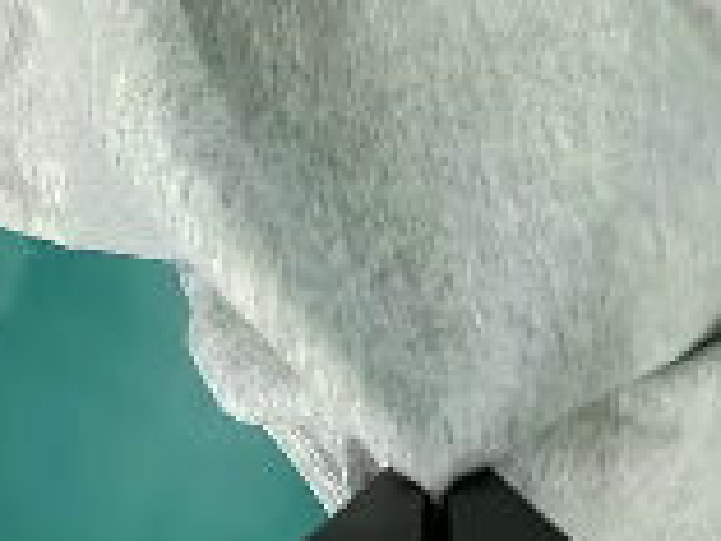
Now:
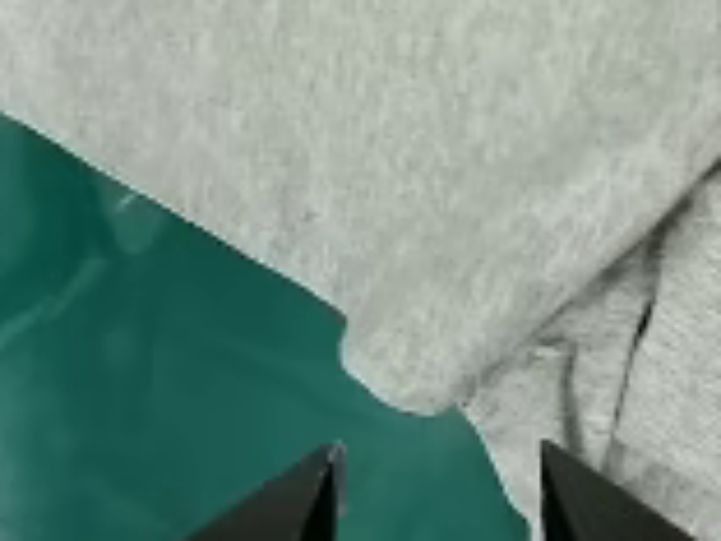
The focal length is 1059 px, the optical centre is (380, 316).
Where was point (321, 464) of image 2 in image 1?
on the gripper
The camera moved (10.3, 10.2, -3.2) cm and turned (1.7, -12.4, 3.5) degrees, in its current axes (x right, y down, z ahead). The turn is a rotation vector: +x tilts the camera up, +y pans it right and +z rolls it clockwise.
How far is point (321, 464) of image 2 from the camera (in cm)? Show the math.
Match in image 1: it moves with the camera, so can't triangulate
Depth by eye ≈ 15.7 cm
